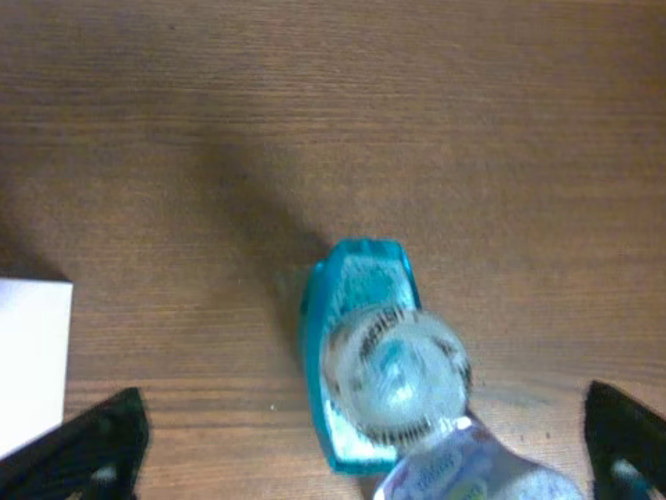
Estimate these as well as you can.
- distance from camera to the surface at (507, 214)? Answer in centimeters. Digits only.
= 29.2
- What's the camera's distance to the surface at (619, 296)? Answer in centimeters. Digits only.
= 29.5
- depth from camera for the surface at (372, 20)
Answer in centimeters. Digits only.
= 29.7
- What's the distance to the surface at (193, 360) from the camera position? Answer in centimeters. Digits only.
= 26.0
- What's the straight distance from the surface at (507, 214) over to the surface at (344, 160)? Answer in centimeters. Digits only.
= 11.2
